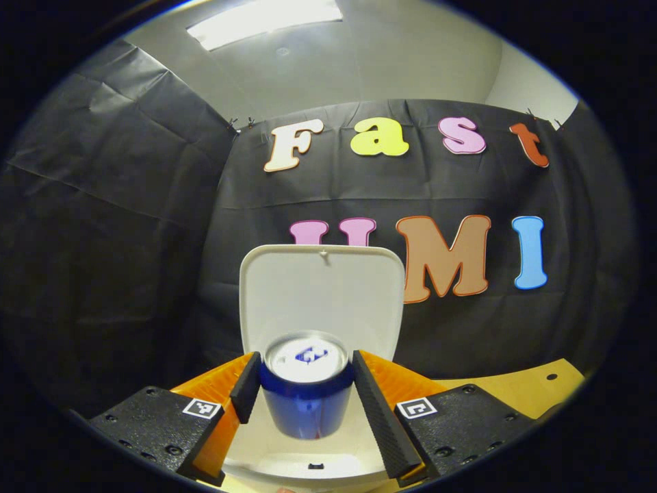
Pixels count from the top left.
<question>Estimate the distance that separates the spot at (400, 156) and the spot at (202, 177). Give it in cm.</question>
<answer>76.8 centimeters.</answer>
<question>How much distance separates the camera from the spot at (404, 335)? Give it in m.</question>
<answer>0.593 meters.</answer>
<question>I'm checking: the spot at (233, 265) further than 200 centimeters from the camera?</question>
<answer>No.</answer>
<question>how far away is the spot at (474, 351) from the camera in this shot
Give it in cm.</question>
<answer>49.5 centimeters.</answer>
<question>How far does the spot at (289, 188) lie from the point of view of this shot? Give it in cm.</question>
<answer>78.0 centimeters.</answer>
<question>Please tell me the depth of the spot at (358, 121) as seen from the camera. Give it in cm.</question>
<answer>76.2 centimeters.</answer>
